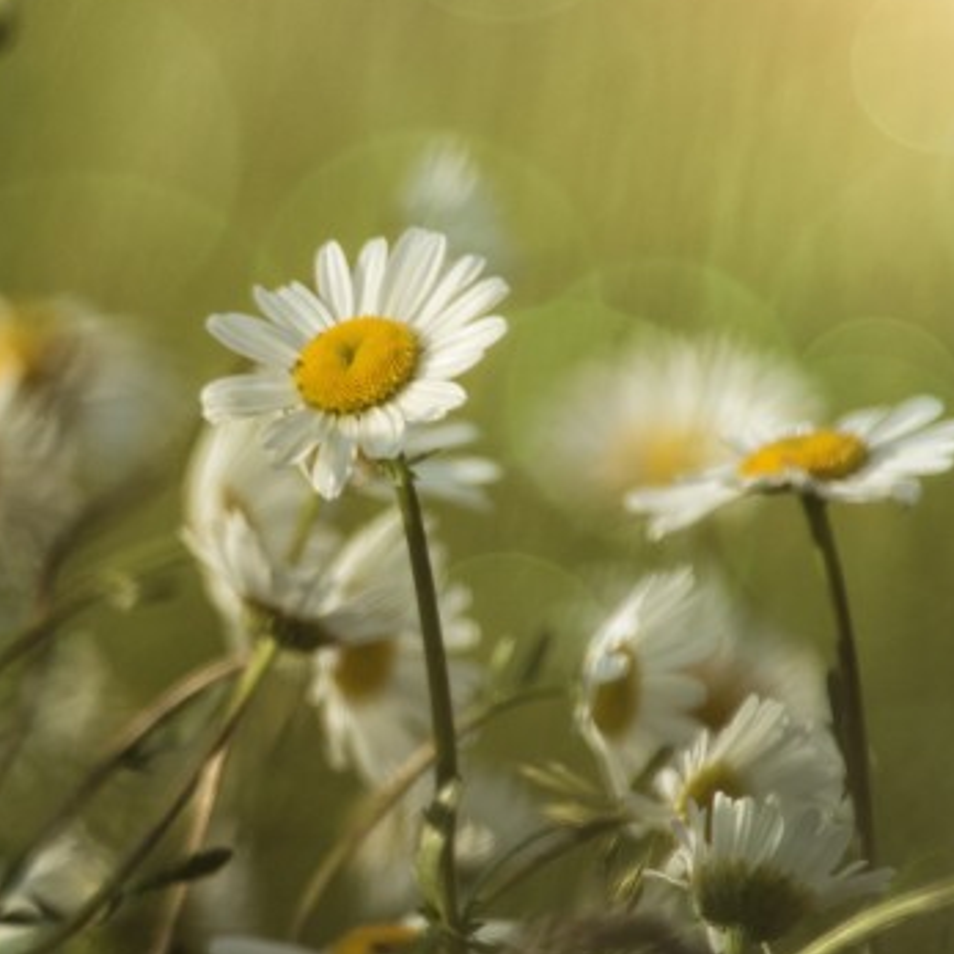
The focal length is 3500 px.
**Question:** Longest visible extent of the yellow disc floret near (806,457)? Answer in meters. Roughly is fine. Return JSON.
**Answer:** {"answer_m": 0.02}

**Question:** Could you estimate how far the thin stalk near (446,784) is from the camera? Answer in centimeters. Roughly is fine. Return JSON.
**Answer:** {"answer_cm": 42}

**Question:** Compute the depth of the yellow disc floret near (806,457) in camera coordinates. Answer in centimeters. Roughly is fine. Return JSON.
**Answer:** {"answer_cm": 47}

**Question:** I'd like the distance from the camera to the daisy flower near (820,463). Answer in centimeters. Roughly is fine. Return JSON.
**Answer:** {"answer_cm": 47}

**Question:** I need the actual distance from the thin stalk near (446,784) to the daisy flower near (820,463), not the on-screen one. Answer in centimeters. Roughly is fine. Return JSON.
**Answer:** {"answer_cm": 8}

